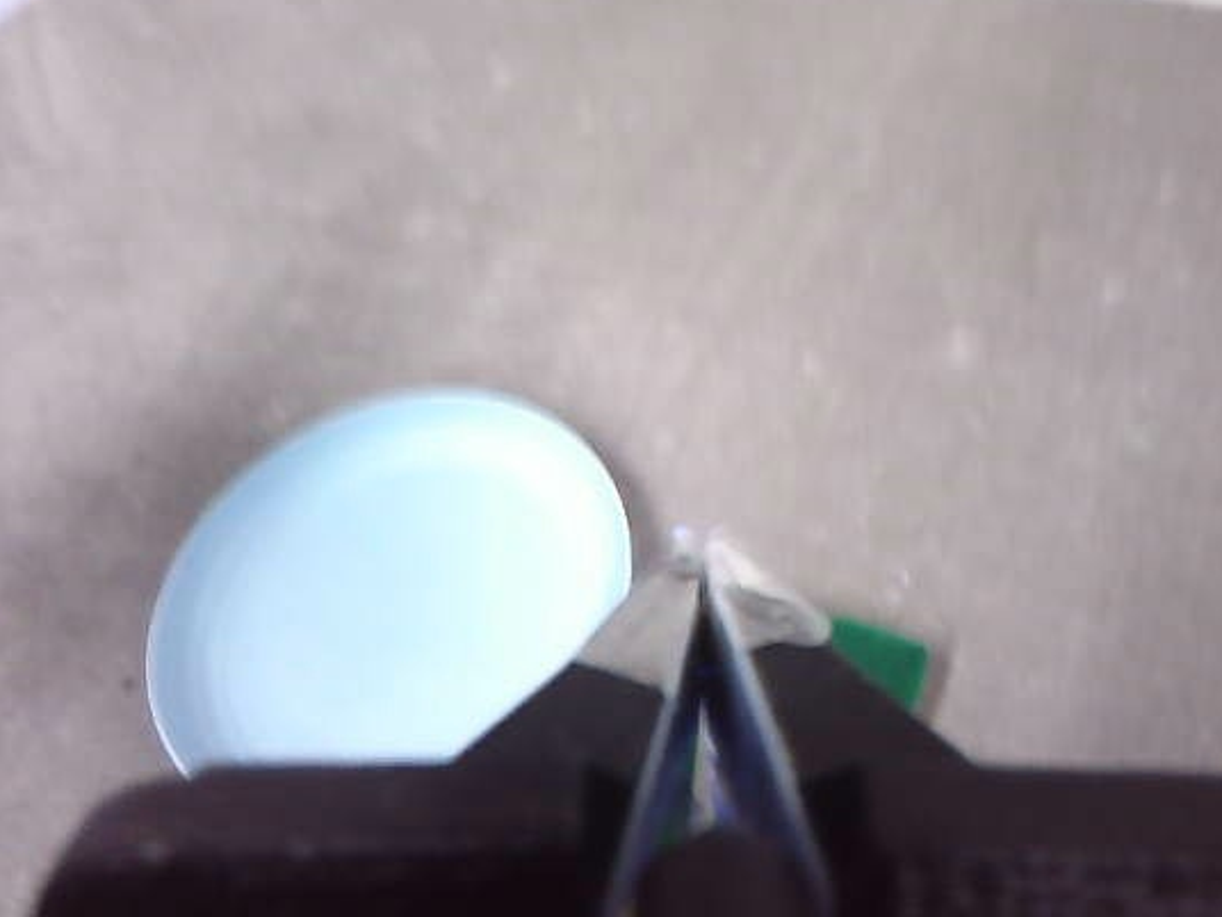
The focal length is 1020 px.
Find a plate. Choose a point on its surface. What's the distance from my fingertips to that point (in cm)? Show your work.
Where the fingertips would meet: at (703, 565), depth ≈ 13.4 cm
Plate: at (400, 573), depth ≈ 45.3 cm
Forward = object depth - fingertip depth = 45.3 - 13.4 = 31.9 cm
Right of the fingertips ≈ -13.4 cm
Down from the fingertips ≈ 6.5 cm
Straight-line distance = √(forward² + right² + down²) = √(31.9² + (-13.4)² + 6.5²) = 35.2 cm
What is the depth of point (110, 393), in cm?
54.2
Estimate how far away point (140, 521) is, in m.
0.49
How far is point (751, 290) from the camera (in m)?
0.55
